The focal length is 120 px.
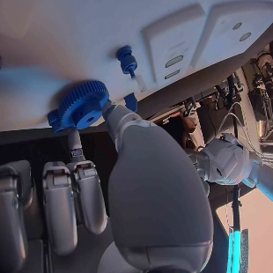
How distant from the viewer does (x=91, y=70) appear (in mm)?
97

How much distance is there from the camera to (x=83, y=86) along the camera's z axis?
0.344 ft

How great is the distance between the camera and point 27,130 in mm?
113

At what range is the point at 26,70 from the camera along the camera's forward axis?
0.168 feet

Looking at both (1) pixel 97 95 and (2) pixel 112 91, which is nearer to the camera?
(1) pixel 97 95

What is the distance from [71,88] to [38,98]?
3.4 cm

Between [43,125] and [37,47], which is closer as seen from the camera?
[37,47]

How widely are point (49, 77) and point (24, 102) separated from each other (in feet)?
0.110

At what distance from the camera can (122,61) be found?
0.093 metres

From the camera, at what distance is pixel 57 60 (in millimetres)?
64

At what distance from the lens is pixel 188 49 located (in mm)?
118

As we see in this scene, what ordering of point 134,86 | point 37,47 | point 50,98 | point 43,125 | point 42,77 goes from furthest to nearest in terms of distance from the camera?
point 134,86 > point 43,125 > point 50,98 > point 42,77 > point 37,47

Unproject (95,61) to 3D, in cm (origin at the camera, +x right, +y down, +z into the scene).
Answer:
(-3.2, -5.2, 8.8)

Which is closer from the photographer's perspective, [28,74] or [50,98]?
[28,74]

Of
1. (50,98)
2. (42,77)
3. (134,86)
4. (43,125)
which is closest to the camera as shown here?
(42,77)

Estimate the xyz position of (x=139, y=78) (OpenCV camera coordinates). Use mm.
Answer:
(6, -60, 150)

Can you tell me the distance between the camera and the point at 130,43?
0.089 m

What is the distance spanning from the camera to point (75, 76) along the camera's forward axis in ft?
0.295

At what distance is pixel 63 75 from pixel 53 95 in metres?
0.025

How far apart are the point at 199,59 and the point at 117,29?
134 millimetres

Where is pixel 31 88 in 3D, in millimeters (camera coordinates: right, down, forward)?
(-80, -34, 66)

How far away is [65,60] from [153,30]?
0.068m
